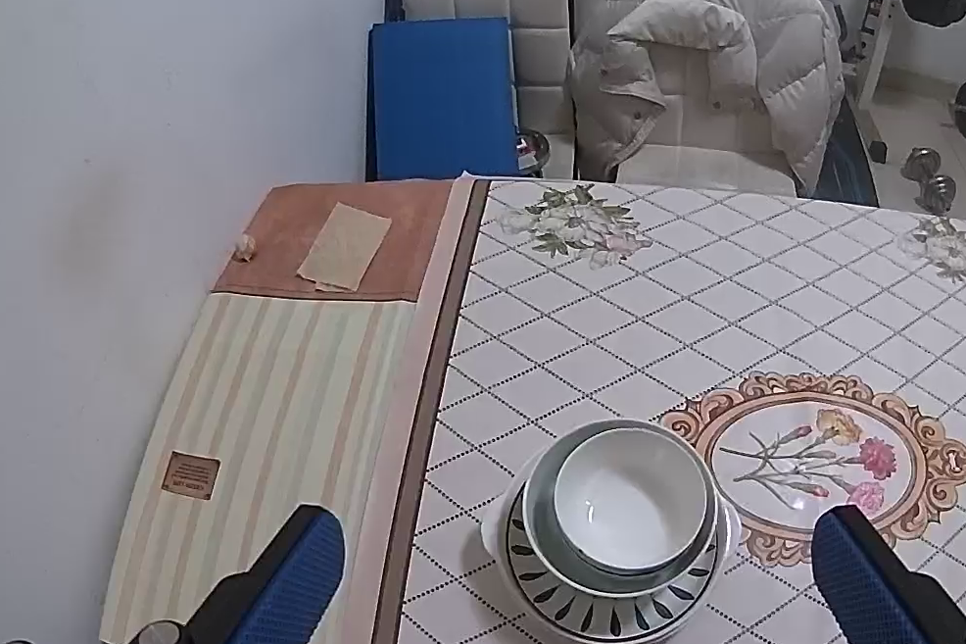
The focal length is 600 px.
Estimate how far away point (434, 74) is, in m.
1.136
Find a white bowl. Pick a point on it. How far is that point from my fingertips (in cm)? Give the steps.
Where the fingertips would meet: at (573, 492), depth ≈ 13.1 cm
White bowl: at (632, 494), depth ≈ 46.3 cm
Ahead = object depth - fingertip depth = 46.3 - 13.1 = 33.2 cm
Right of the fingertips ≈ 4.6 cm
Down from the fingertips ≈ 9.1 cm
Total distance = √(ahead² + right² + down²) = √(33.2² + 4.6² + 9.1²) = 34.7 cm
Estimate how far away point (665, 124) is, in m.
1.286
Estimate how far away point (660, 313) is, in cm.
68.6
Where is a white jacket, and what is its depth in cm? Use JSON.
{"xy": [768, 38], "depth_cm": 110.4}
